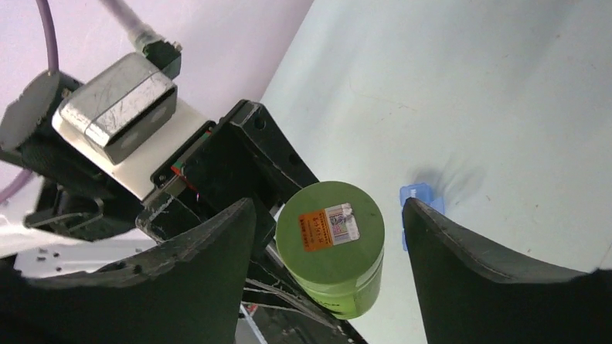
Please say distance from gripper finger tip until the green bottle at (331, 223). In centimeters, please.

About 0.8 centimeters from the green bottle at (331, 223).

